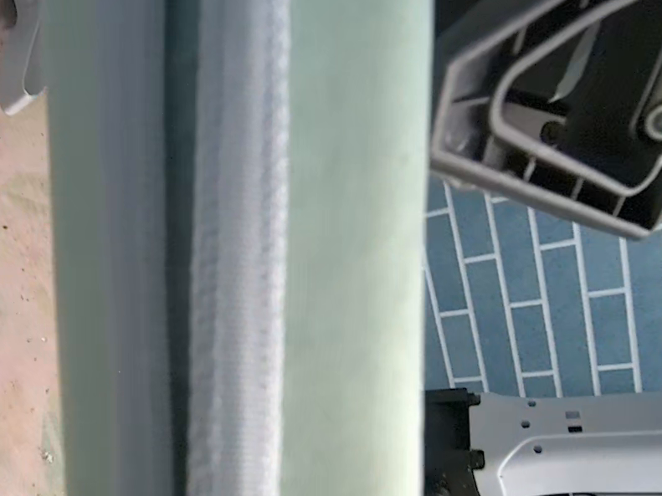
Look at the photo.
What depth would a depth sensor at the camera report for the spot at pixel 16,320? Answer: I'd estimate 22.7 centimeters.
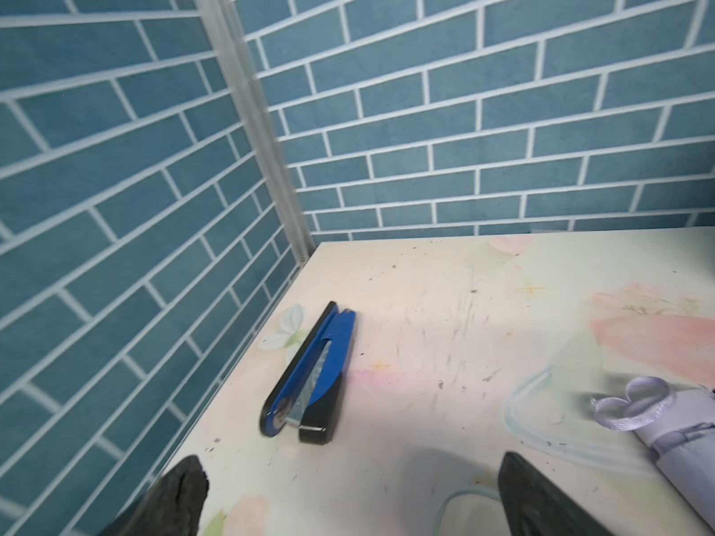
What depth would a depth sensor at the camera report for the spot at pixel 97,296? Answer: I'd estimate 29.8 centimeters.
